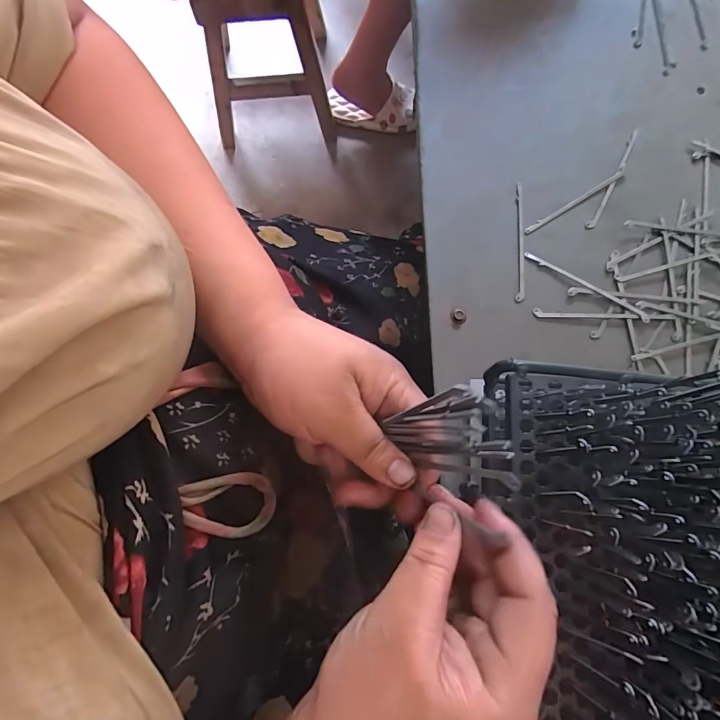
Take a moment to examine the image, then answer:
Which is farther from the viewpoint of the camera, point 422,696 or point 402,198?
point 402,198

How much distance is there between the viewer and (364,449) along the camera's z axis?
0.694ft

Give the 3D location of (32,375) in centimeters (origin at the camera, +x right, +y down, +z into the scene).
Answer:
(-8.8, 0.4, 11.4)

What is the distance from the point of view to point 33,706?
128mm

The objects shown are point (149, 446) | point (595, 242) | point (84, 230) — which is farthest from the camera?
point (595, 242)

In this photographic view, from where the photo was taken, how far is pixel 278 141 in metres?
0.98

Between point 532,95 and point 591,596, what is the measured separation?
1.349 ft

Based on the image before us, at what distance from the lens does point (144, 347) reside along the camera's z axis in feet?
0.47

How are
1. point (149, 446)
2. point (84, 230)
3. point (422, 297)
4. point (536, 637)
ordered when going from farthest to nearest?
point (422, 297), point (149, 446), point (536, 637), point (84, 230)

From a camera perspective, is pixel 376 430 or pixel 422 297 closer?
pixel 376 430

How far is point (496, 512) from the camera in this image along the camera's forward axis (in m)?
0.19

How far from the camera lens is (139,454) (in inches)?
7.65

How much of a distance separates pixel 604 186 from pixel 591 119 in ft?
0.22

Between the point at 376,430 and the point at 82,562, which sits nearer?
the point at 82,562

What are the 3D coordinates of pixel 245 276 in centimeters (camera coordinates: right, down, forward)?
(-6.1, -4.4, 22.6)

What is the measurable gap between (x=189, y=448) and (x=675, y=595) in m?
0.25

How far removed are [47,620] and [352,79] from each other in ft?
3.31

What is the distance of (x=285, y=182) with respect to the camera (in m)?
0.98

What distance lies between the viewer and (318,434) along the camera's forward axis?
0.688 feet

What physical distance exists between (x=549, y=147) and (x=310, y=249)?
0.24 m

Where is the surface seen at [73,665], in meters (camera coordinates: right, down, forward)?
(-0.096, 0.103, 0.143)

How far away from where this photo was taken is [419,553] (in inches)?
7.26

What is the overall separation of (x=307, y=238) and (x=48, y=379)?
1.187 ft
